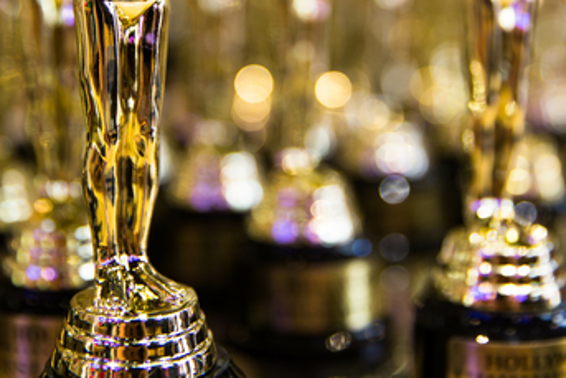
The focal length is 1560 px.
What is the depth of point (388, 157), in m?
0.710
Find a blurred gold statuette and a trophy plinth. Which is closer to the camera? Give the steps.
Blurred gold statuette: at (497, 33), depth: about 50.9 cm
Trophy plinth: at (311, 278), depth: about 56.5 cm
Depths: 50.9 < 56.5
Answer: blurred gold statuette
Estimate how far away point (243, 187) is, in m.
0.644
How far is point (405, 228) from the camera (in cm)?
70.2
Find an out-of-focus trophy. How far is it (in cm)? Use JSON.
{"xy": [304, 190], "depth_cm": 58.1}
